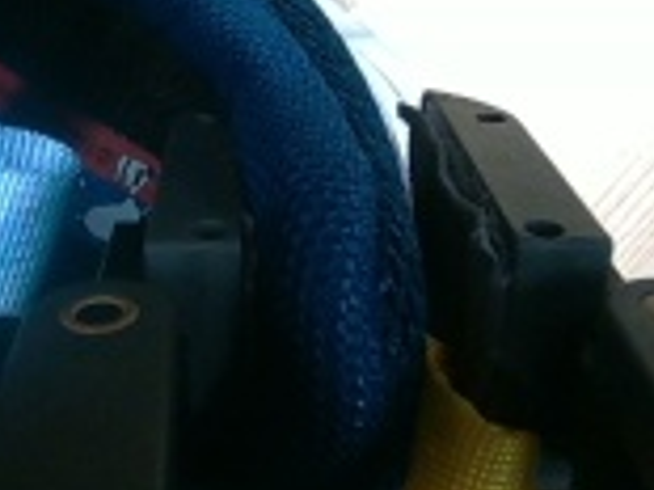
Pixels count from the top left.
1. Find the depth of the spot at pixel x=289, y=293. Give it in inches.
Approximately 3.5 inches.
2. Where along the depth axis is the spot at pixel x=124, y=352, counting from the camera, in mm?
Looks like 73 millimeters.
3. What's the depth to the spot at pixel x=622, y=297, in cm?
I'd say 8.2 centimeters.
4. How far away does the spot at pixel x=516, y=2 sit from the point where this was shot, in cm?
Around 16.7 centimeters.
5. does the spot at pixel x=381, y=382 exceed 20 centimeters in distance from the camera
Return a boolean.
false
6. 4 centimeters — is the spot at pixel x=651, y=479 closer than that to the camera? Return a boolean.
false
